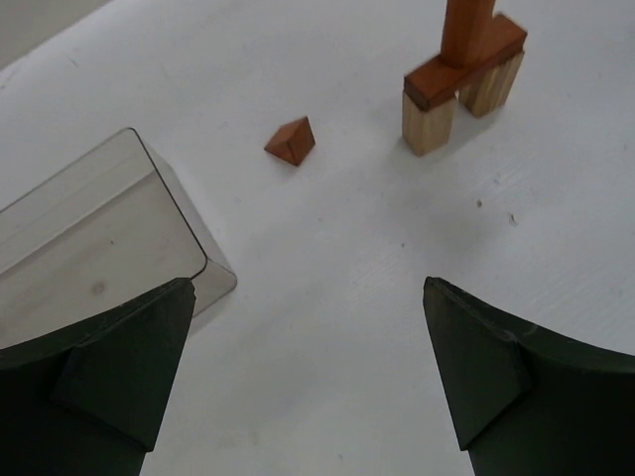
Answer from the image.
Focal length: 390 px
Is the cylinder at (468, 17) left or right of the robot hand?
Right.
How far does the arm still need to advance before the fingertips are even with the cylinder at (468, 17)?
17.6cm.
